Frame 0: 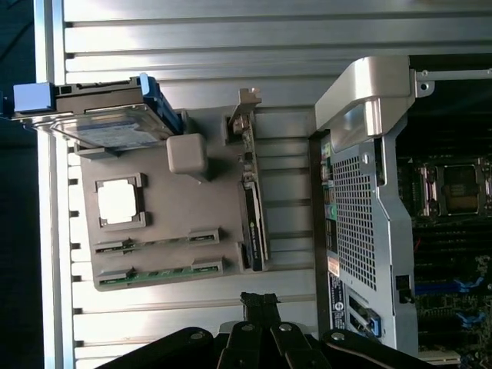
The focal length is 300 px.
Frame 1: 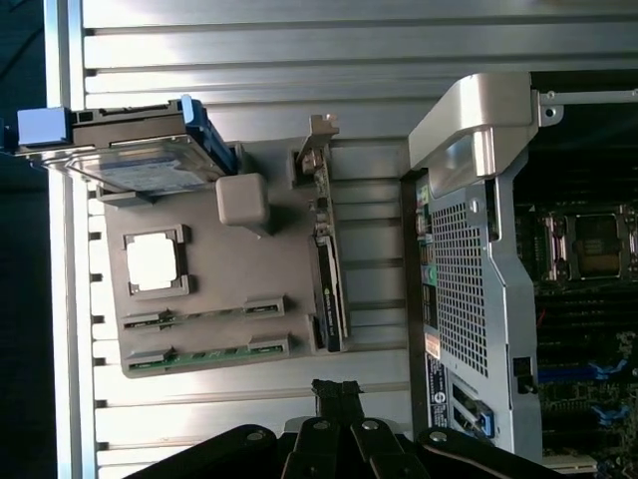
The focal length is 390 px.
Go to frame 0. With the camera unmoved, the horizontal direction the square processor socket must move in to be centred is right.
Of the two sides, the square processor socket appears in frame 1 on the left.
